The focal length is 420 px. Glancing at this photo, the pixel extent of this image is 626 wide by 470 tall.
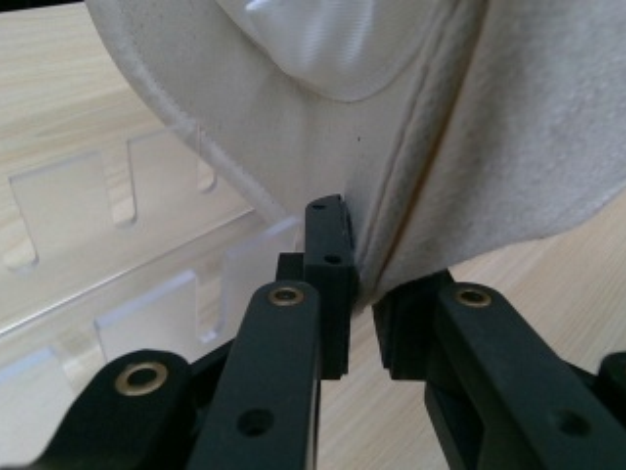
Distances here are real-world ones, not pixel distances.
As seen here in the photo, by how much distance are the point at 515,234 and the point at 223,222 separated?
0.18 metres

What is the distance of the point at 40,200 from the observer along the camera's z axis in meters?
0.19

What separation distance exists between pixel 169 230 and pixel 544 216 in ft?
0.60

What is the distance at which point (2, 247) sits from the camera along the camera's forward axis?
19.5 centimetres

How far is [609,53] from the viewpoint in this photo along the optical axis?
6.0 cm

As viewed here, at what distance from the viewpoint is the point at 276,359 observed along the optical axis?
0.06 metres

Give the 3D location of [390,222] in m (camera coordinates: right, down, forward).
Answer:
(0.015, -0.002, 0.082)

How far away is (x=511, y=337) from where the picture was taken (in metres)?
0.07

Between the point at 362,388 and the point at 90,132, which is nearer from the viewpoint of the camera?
the point at 362,388

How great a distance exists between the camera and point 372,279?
0.09 meters

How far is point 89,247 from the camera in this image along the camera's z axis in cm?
20.0

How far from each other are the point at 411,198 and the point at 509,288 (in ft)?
0.57

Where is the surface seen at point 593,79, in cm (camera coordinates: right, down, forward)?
(4.3, -2.4, 6.2)

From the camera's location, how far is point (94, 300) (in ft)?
0.63

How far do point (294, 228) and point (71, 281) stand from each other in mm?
117

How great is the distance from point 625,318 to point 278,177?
0.20 m

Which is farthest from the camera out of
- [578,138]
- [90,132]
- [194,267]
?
[90,132]

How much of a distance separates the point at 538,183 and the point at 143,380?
0.07 metres

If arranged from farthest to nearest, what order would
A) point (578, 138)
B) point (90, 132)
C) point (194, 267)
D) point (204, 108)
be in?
point (90, 132)
point (194, 267)
point (204, 108)
point (578, 138)

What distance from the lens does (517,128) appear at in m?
0.07

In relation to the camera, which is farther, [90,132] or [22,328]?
[90,132]

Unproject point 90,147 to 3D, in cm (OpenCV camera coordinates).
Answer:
(-13.3, -5.2, 25.7)

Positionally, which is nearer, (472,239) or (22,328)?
(472,239)
